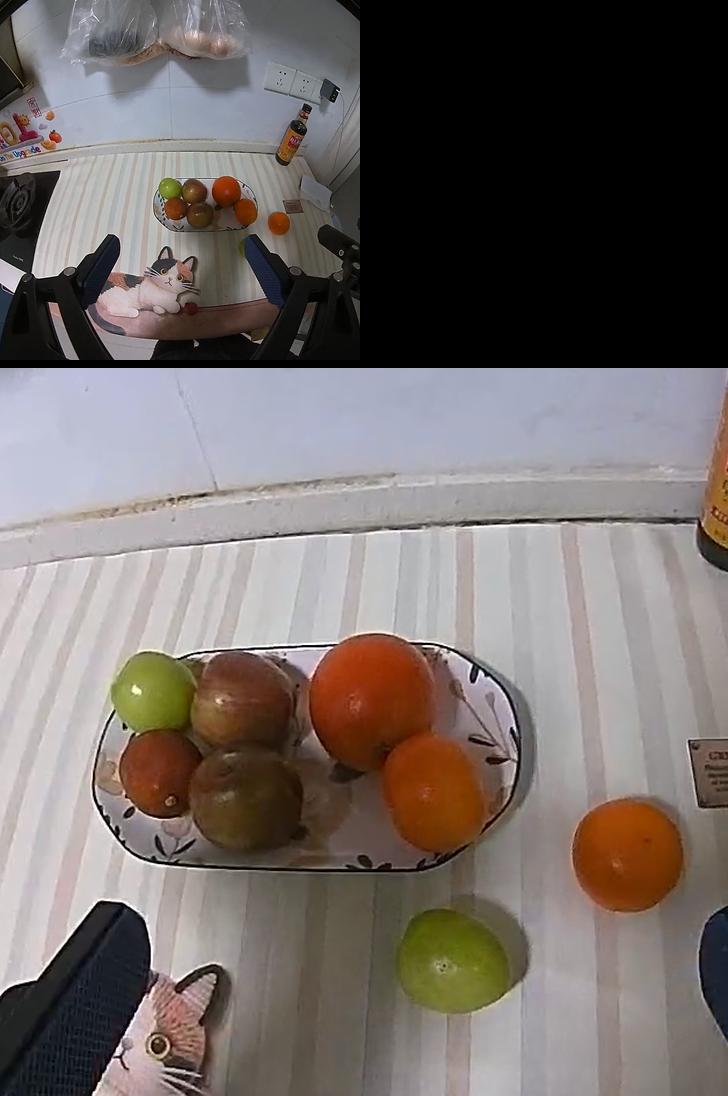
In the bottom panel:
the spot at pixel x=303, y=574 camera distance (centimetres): 54.8
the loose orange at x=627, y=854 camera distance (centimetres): 34.9
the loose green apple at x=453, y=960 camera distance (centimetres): 33.6
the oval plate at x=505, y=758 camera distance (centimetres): 41.3
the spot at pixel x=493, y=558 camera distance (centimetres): 52.5
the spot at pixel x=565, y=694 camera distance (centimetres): 45.5
